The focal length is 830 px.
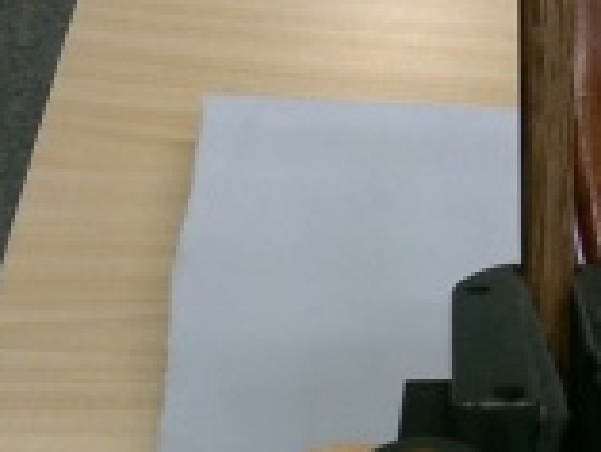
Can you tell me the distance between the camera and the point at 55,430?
234 millimetres

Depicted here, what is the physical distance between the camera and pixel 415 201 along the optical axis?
25.1 cm

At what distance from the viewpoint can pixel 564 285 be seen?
3.80 inches

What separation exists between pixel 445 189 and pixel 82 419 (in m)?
0.121

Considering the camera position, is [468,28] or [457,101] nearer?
[457,101]

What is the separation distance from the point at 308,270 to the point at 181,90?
3.80 inches

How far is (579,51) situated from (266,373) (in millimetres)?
121

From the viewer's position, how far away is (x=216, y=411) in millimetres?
215

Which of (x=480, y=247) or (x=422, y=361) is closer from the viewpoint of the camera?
(x=422, y=361)

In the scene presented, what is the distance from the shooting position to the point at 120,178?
28.1 centimetres

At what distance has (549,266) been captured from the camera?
9.5 centimetres

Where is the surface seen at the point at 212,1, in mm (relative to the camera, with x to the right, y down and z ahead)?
(-31, -83, 328)

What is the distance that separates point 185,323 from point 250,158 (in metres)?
0.058

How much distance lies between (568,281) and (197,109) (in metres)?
0.216

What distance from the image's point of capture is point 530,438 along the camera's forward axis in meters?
0.074

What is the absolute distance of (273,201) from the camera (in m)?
0.251

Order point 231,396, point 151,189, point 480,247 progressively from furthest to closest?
point 151,189 > point 480,247 > point 231,396

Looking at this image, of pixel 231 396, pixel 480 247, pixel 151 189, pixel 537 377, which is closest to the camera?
pixel 537 377

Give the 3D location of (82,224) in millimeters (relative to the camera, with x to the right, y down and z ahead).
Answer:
(-64, 0, 271)

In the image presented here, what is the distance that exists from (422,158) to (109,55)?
0.122 m

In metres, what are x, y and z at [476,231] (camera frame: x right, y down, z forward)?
(0.053, 0.002, 0.244)

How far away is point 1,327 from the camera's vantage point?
9.92 inches
